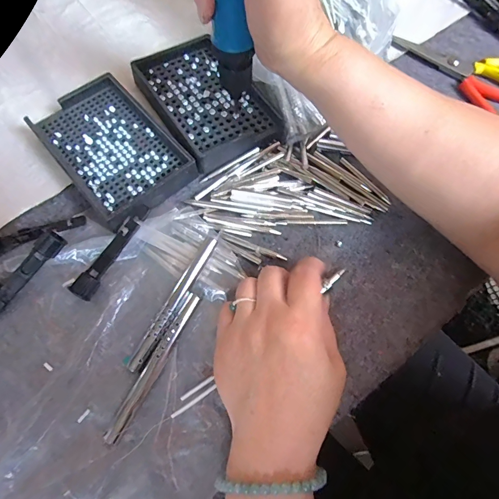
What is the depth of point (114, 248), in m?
0.262
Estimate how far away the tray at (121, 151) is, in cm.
30.6
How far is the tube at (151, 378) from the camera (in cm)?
24.5
